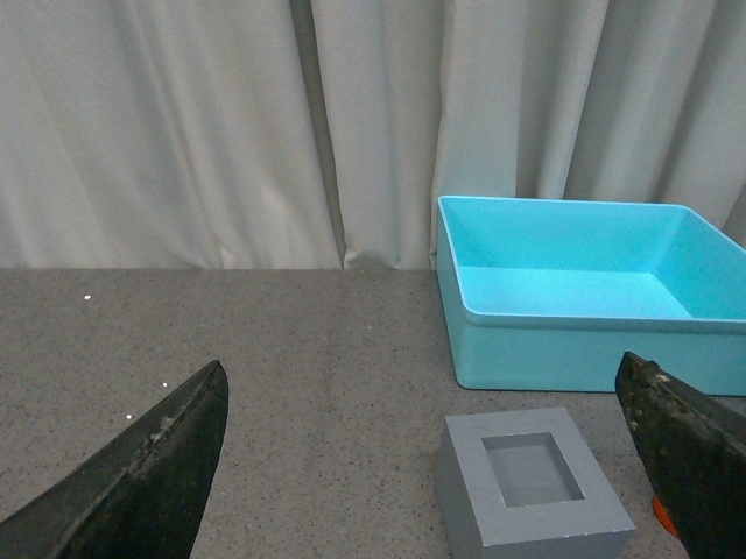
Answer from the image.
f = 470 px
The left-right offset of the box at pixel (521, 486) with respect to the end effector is 86 mm right.
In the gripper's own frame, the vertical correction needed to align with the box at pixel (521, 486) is 194 mm down.
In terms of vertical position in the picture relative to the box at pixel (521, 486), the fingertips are further up.
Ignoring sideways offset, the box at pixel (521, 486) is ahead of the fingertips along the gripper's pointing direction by 115 mm.
